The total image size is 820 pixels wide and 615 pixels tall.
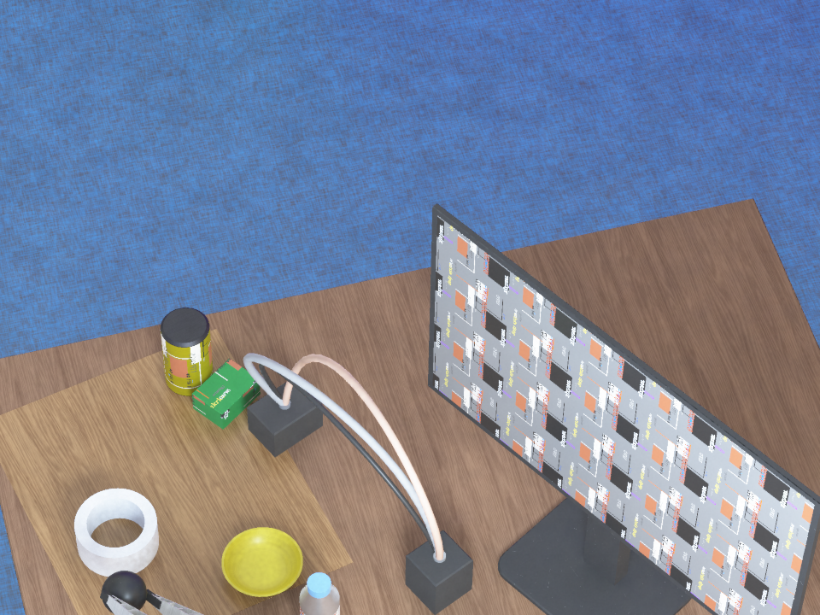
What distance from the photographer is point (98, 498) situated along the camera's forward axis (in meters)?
3.841

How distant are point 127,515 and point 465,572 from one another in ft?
1.510

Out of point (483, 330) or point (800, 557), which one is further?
point (483, 330)

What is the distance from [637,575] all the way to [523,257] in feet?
1.797

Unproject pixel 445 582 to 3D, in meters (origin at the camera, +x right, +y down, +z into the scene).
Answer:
(0.045, 0.351, 3.747)

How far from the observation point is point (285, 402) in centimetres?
391.0

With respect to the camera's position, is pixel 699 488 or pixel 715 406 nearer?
pixel 699 488

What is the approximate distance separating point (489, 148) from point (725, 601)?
187.3 centimetres

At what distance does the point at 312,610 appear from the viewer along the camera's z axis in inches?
145.61

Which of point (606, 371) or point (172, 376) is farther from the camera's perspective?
point (172, 376)

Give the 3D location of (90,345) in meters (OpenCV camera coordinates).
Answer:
(-0.442, 0.053, 4.048)

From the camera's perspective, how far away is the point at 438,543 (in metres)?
3.669

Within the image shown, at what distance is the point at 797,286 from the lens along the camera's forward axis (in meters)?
5.151

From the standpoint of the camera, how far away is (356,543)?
3.860 metres

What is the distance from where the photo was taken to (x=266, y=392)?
153.22 inches

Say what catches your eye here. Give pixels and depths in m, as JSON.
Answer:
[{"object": "can", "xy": [186, 349], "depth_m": 3.907}]

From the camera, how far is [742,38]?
5.498 m

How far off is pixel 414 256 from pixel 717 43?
2.497 ft
